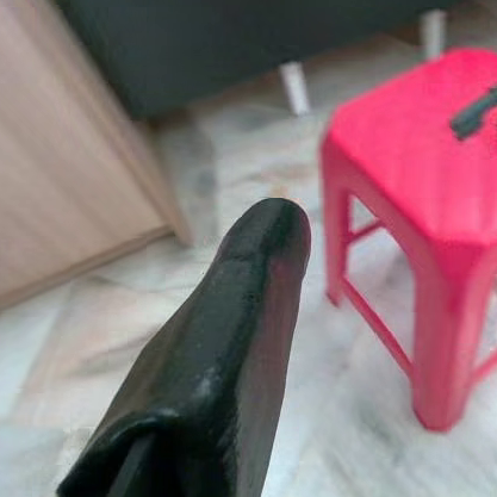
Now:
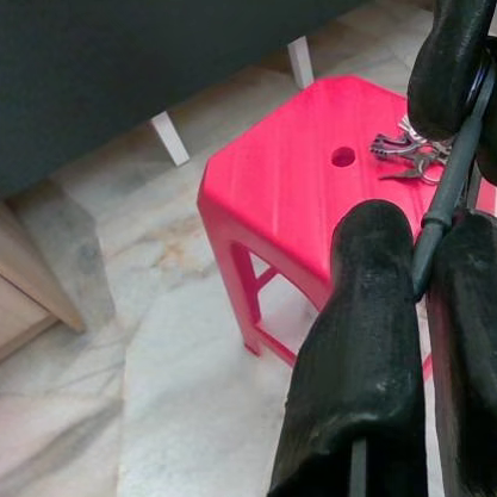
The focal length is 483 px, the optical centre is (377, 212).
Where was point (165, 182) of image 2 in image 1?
[283, 129]
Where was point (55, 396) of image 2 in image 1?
[157, 297]
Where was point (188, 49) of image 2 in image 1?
[332, 5]
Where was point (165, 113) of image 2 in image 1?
[298, 63]
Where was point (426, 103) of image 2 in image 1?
moved
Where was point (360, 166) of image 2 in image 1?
[482, 139]
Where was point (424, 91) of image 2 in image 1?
moved
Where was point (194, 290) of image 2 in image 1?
hidden
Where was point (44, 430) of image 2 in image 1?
[144, 323]
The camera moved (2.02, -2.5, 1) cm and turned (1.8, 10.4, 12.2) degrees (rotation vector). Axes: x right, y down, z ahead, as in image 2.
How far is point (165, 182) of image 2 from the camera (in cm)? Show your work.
Match in image 1: (283, 129)
Lens distortion: small
With the camera's turn undone = (283, 129) rotated by (-1.8, -10.4, -12.2) degrees = (174, 173)
Disparity in x = 174 - 165 = 9 px, too small to triangulate
Depth by eye ≈ 118.6 cm
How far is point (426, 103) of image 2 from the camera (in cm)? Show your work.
Match in image 1: it moved, so can't triangulate
Depth by eye ≈ 11.0 cm
